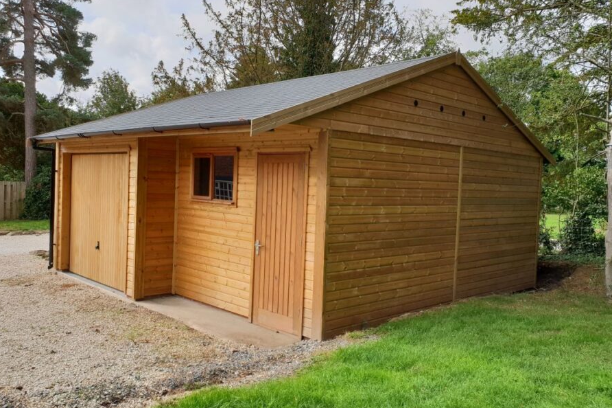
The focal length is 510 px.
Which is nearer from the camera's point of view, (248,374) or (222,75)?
(248,374)

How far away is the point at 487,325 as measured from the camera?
5.95m

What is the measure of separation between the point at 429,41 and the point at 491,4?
11.2 m

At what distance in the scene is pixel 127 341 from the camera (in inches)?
232

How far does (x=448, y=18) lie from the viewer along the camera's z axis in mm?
23428

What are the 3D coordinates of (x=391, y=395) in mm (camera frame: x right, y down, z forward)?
(634, 1418, 3793)

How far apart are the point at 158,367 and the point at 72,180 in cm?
610

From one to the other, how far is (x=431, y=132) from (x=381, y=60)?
15.9m

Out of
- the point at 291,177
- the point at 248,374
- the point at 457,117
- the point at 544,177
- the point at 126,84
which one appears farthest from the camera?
the point at 126,84

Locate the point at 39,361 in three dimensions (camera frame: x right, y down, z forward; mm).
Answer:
(-2698, 1594, 5096)

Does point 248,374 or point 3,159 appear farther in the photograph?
point 3,159

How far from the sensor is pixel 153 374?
186 inches

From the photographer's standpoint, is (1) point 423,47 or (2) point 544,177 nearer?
(2) point 544,177

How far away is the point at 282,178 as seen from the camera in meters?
6.31

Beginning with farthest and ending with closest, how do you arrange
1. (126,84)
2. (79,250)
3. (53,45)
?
1. (126,84)
2. (53,45)
3. (79,250)

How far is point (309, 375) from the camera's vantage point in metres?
4.31

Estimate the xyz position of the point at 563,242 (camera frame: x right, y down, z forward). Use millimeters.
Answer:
(6276, 926, 12506)

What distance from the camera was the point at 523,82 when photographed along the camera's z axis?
9991 mm

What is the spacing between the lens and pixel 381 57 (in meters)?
22.2

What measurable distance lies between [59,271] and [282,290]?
5.79 metres

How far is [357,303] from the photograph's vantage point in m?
6.18

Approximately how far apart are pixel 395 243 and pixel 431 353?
2.09m

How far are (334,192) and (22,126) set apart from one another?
67.5 feet
